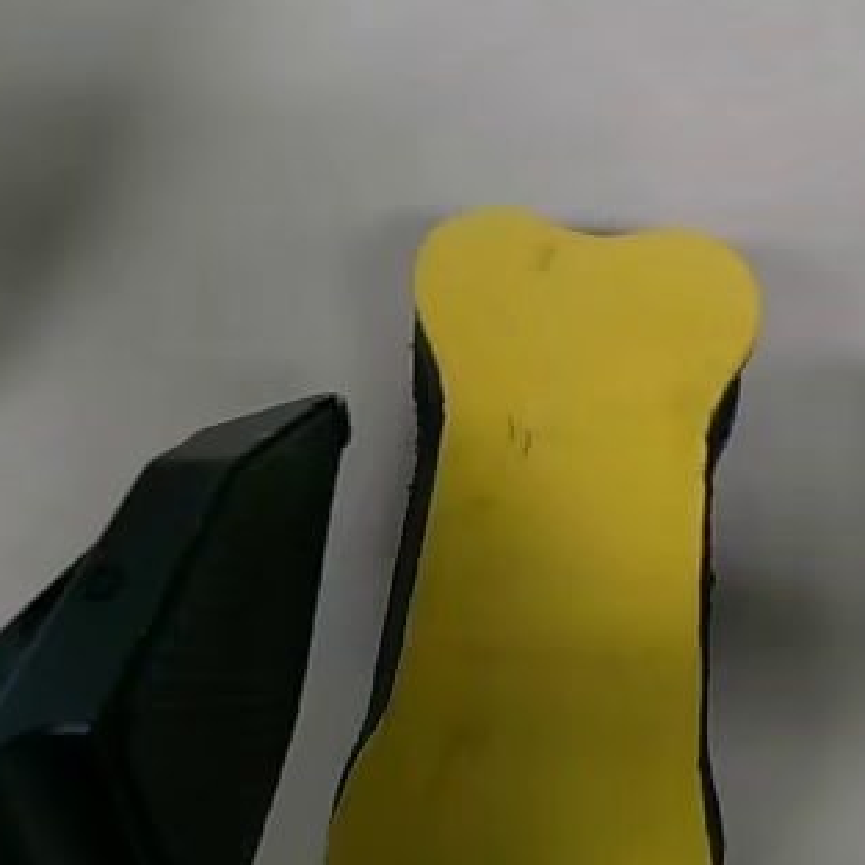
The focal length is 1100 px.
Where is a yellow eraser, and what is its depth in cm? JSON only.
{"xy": [545, 598], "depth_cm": 10.0}
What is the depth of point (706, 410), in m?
0.11
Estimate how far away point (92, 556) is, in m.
0.07
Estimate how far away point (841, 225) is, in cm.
13.3
